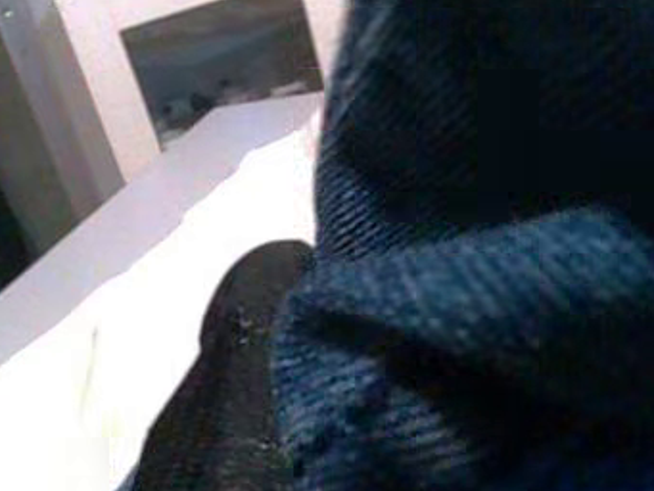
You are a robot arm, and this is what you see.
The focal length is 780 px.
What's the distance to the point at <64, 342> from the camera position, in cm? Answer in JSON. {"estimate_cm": 46.9}
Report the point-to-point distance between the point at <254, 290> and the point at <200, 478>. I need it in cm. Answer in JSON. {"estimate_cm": 2.0}
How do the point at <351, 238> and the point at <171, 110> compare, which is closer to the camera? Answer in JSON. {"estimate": "point at <351, 238>"}
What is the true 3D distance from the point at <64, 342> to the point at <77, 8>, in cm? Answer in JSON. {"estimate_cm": 60.3}
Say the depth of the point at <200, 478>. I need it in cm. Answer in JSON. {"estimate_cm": 6.1}
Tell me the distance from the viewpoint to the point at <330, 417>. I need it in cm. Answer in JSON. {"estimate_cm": 5.6}
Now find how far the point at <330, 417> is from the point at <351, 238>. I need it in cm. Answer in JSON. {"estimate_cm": 1.4}
